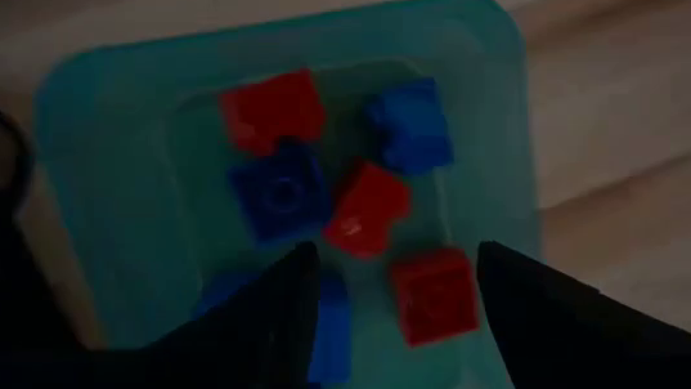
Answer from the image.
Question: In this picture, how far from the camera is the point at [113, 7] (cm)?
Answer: 15.6 centimetres

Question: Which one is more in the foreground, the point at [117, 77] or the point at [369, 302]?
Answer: the point at [117, 77]

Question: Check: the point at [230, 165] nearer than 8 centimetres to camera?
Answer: no

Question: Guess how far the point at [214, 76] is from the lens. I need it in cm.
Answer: 16.5 centimetres

